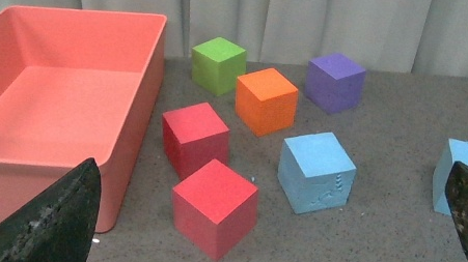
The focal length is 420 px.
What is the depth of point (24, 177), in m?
0.359
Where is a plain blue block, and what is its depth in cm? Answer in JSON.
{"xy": [317, 170], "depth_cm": 42.3}
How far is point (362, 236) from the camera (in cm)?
42.9
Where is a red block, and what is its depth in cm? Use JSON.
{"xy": [215, 202], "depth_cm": 38.1}
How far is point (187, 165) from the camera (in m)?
0.467
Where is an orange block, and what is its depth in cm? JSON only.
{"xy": [266, 100], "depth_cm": 52.8}
